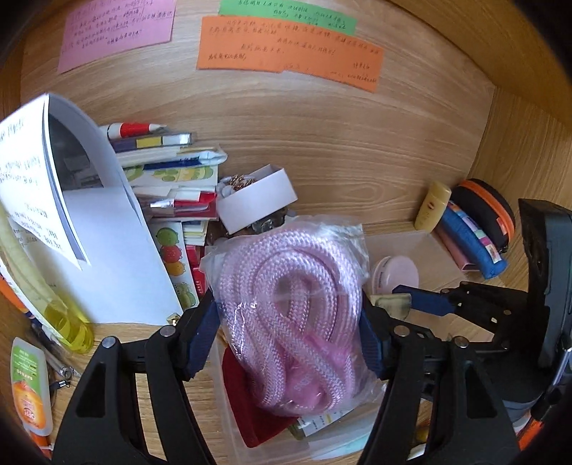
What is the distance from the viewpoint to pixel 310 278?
9.4 cm

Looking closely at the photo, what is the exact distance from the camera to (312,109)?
0.22m

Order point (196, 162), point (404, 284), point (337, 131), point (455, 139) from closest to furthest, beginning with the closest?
point (196, 162) < point (404, 284) < point (337, 131) < point (455, 139)

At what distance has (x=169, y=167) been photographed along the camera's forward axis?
0.14m

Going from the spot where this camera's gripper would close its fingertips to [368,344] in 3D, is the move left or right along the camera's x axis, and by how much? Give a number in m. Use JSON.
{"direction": "right", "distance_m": 0.033}

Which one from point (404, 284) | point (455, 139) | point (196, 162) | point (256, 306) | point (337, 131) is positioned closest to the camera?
point (256, 306)

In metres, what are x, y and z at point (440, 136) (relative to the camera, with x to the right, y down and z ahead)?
(0.264, -0.166, 0.284)

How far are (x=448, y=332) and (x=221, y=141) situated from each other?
14.27 inches

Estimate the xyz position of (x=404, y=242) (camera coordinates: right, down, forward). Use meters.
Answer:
(0.187, 0.016, 0.317)

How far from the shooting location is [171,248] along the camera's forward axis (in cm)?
15.5

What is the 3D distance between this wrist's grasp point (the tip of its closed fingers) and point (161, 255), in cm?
10.4

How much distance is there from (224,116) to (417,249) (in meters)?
0.34

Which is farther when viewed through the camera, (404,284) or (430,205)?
(430,205)

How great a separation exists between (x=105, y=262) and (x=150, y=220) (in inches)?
1.98

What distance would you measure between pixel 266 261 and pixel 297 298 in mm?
23

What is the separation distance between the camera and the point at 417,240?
1.109 ft

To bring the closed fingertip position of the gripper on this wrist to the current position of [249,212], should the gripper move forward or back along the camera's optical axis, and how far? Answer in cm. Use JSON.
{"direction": "forward", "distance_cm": 6.7}

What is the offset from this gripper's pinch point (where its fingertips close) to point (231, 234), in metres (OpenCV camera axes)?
(-0.052, -0.033, 0.071)

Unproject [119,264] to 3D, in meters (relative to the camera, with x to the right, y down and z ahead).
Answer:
(-0.122, 0.024, 0.126)

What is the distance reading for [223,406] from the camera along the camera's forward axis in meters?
0.14

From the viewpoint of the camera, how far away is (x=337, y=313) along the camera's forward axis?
3.52 inches

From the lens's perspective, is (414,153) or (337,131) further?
(414,153)

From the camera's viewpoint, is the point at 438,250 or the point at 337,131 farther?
the point at 438,250

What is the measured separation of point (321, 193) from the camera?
298mm

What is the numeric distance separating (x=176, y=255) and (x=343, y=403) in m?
0.15

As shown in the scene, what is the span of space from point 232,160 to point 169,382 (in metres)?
0.23

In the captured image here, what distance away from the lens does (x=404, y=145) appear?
0.926 feet
